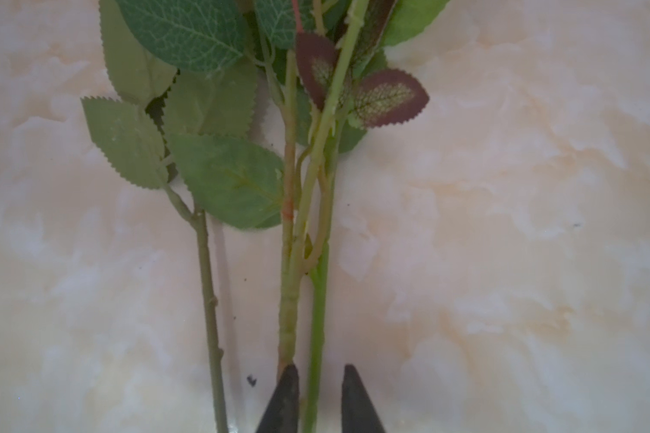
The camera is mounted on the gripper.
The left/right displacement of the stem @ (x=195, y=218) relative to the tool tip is 1.9in left.
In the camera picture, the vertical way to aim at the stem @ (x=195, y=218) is up.
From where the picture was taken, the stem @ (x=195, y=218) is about 4.6in away.
